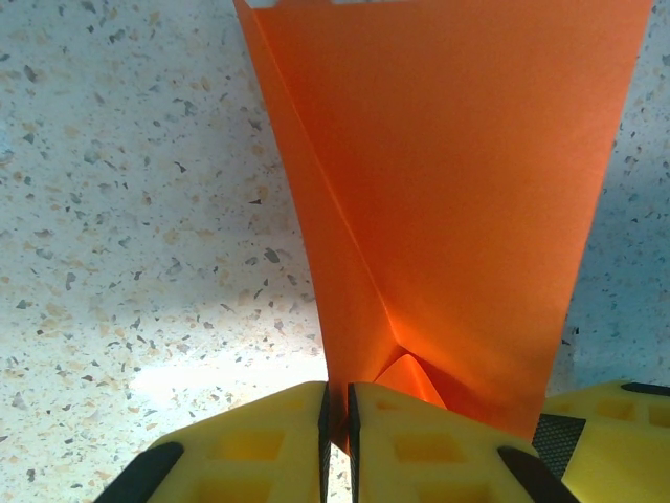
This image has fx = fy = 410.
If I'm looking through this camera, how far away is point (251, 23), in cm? 10.3
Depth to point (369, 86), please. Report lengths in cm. 11.1
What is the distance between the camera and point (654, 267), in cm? 14.5
